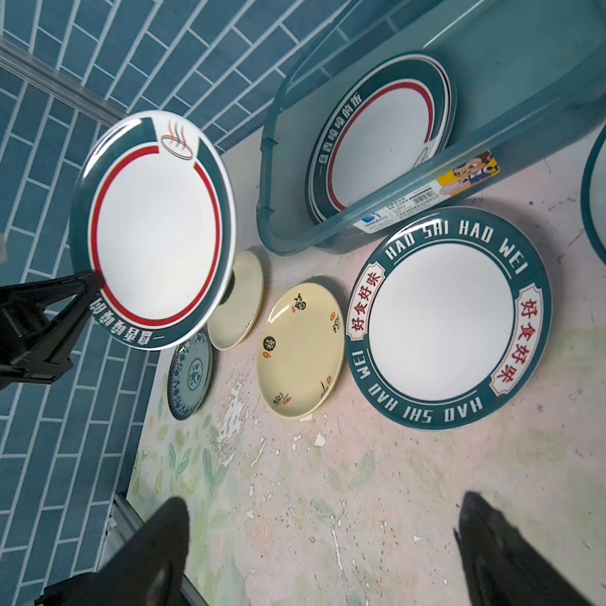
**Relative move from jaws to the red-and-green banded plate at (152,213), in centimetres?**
Left 14.4 centimeters, up 2.7 centimeters, forward 24.2 centimeters.

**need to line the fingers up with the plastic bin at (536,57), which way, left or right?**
Right.

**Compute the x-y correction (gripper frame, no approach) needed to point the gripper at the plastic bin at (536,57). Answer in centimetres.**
Right 19.3 centimeters, up 14.2 centimeters.

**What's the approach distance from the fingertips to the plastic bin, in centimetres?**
30.0 centimeters.

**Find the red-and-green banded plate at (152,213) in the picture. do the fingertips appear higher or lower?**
Lower.

